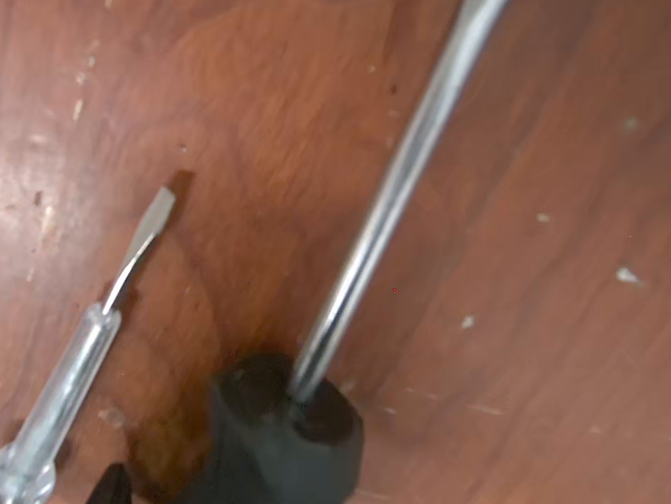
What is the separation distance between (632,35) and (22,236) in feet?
0.333

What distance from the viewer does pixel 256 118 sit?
74 mm

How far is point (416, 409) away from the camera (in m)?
0.102

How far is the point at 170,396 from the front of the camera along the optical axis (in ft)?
0.289

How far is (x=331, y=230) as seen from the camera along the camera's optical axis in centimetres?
8.4

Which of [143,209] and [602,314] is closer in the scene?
[143,209]

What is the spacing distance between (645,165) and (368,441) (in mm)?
67

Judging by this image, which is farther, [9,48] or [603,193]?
[603,193]

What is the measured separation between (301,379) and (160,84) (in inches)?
2.06

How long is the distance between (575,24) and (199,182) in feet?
0.203

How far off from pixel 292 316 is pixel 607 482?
7.9 cm

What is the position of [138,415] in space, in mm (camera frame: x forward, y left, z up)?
(88, 38, -30)

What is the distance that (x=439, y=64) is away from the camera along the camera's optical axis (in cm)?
7.8

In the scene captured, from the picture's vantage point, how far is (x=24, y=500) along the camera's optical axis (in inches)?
3.39

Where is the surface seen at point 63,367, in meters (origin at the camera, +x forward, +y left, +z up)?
(0.080, 0.050, -0.020)

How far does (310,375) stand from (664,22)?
76 millimetres

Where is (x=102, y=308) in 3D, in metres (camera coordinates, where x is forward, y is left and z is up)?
(0.078, 0.041, -0.010)

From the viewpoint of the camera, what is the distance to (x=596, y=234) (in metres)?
0.097

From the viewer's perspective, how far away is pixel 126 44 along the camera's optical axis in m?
0.065

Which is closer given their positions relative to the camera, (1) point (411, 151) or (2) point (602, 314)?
(1) point (411, 151)

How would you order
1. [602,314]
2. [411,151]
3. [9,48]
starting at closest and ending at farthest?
[9,48]
[411,151]
[602,314]

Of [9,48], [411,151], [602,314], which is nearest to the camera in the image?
[9,48]

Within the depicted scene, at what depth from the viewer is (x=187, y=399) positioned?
0.089m
